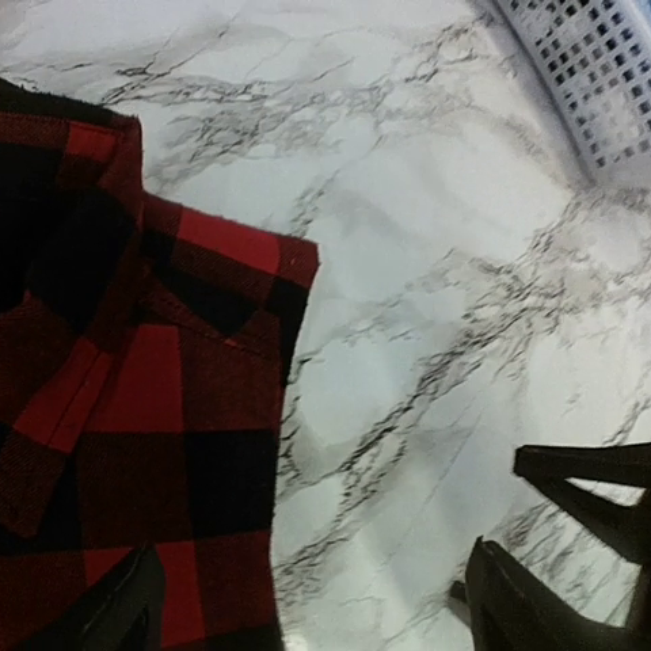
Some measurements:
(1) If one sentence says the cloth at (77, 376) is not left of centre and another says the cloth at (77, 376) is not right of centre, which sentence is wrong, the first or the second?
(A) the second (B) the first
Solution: (B) the first
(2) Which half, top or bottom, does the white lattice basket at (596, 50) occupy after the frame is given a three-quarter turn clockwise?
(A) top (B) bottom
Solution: (A) top
